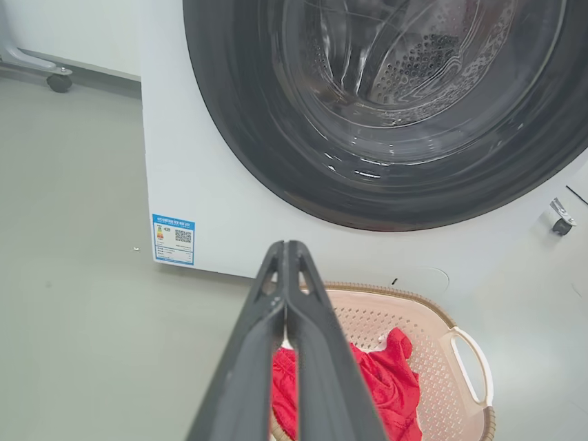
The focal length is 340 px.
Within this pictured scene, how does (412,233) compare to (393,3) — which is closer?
(393,3)

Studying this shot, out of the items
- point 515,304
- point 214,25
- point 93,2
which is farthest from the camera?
point 93,2

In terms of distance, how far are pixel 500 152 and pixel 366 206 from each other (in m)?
0.18

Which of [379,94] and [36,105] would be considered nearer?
[379,94]

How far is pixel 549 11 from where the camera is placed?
0.36 meters

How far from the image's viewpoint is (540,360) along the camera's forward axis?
0.74 m

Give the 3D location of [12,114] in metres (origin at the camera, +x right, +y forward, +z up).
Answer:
(-0.764, 0.880, 0.291)

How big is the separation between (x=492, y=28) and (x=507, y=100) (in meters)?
0.09

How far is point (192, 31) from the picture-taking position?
0.36 metres

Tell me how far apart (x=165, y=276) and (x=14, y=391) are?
0.912 feet

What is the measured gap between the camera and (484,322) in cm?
78.3

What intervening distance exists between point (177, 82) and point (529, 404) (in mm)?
843

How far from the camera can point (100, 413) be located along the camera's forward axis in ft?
1.37

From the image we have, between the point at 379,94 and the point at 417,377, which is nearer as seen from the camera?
the point at 379,94

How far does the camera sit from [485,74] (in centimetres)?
42.4

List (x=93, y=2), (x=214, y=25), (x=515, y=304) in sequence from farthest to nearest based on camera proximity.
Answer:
1. (x=93, y=2)
2. (x=515, y=304)
3. (x=214, y=25)

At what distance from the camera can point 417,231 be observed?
538 mm

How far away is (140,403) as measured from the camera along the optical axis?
44.1 centimetres

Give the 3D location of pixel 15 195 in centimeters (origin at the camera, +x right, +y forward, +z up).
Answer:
(-57.7, 66.7, 5.3)

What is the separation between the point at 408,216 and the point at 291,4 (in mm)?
302

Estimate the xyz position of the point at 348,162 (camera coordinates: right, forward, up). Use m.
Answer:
(0.073, 0.453, 0.076)

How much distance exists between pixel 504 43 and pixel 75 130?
98.4cm

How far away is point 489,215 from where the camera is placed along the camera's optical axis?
0.52 m
